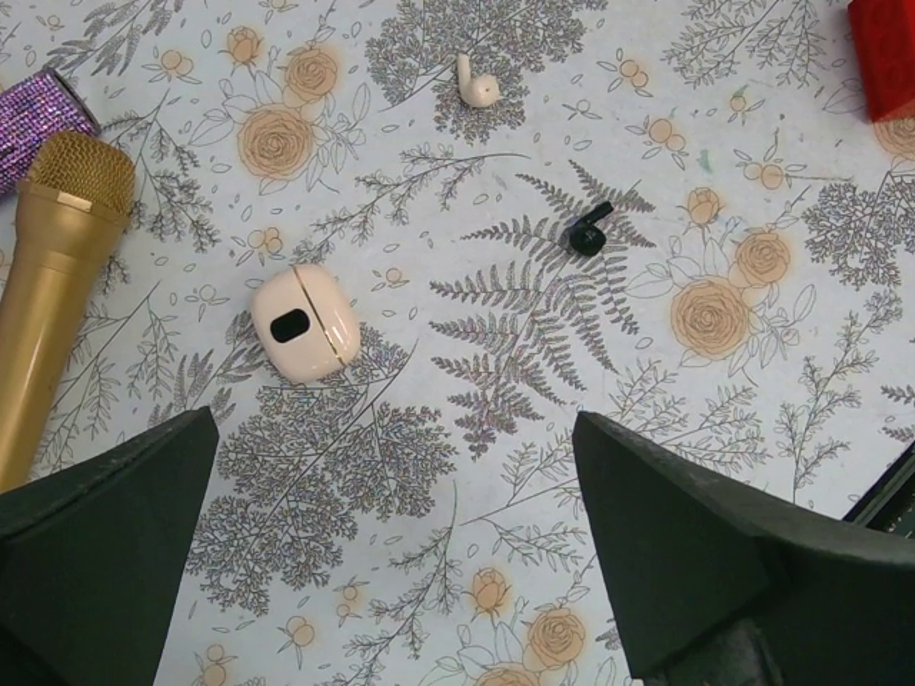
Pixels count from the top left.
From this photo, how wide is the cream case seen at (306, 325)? 4.4 cm.
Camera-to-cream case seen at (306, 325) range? 28.4 cm.
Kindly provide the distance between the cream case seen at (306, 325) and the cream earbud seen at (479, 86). 14.7 cm.
